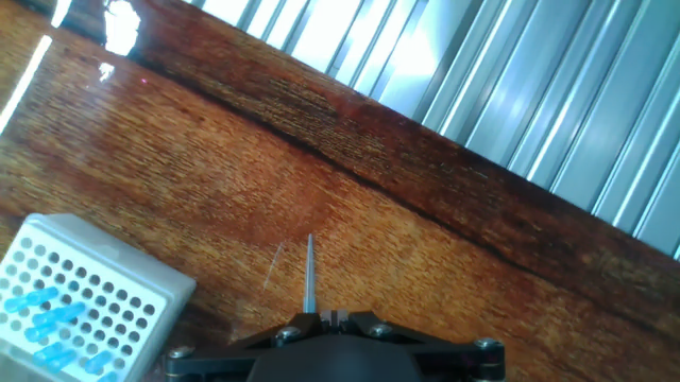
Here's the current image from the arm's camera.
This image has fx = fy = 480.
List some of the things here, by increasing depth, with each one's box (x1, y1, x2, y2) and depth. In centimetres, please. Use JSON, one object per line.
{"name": "blue pipette tip", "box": [33, 343, 63, 366], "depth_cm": 31.3}
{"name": "blue pipette tip", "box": [27, 286, 58, 306], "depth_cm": 31.5}
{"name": "blue pipette tip", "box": [47, 350, 76, 374], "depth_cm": 31.6}
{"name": "blue pipette tip", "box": [4, 296, 29, 313], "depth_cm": 31.6}
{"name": "blue pipette tip", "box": [32, 309, 60, 327], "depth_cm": 31.7}
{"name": "blue pipette tip", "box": [55, 302, 86, 323], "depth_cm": 31.8}
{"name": "blue pipette tip", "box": [84, 350, 113, 374], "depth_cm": 31.8}
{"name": "blue pipette tip", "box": [24, 324, 56, 343], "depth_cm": 31.9}
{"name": "white pipette tip box", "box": [0, 214, 196, 382], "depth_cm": 32.8}

